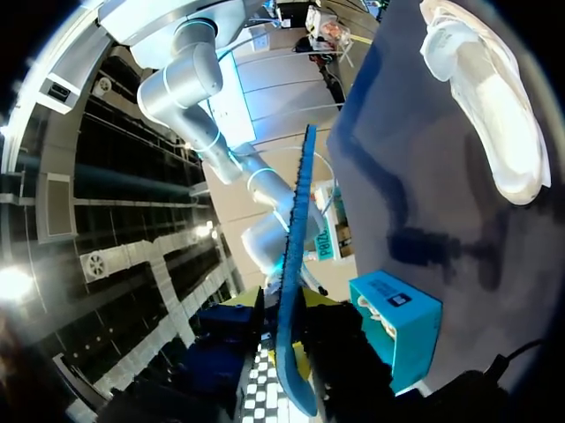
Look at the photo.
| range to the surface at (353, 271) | 2437 mm. |
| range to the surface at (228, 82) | 1404 mm. |
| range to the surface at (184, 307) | 4798 mm. |
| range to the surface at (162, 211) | 4980 mm. |
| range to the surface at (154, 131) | 4869 mm. |
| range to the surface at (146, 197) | 4455 mm. |
